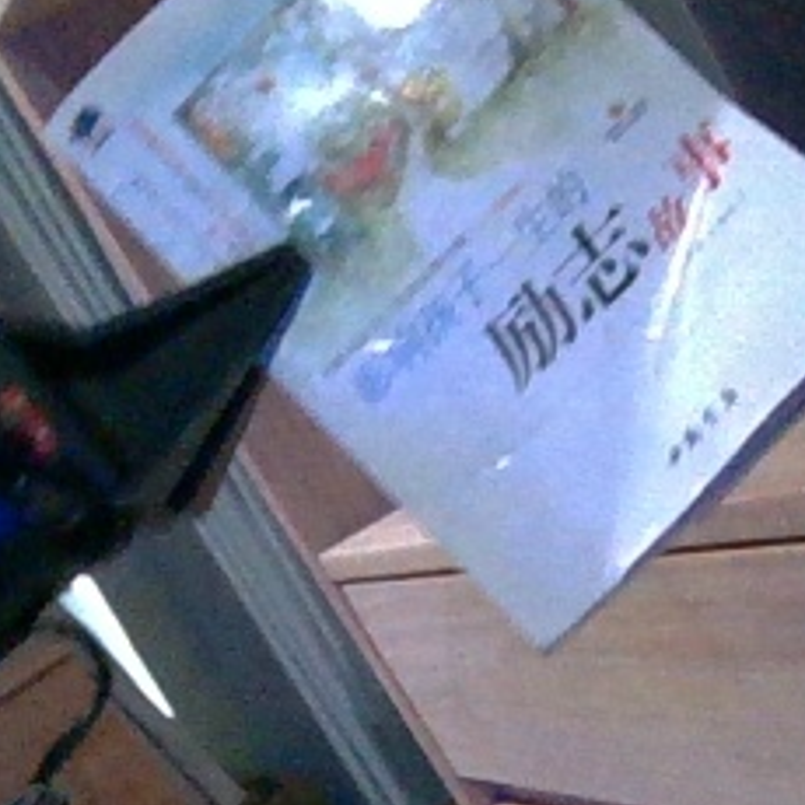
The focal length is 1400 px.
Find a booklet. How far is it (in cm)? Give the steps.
Pixel: (586, 285)
Endpoints: (296, 393), (652, 32)
Size in pixels = sqrt((652 - 296)^2 + (393 - 32)^2) = 507 px
True size: about 13.8 cm
Depth = focal length * true size / size in pixels = 1400 * 13.8 / 507 = 38.1 cm
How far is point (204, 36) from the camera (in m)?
0.39
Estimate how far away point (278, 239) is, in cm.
38.5
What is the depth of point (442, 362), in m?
0.38
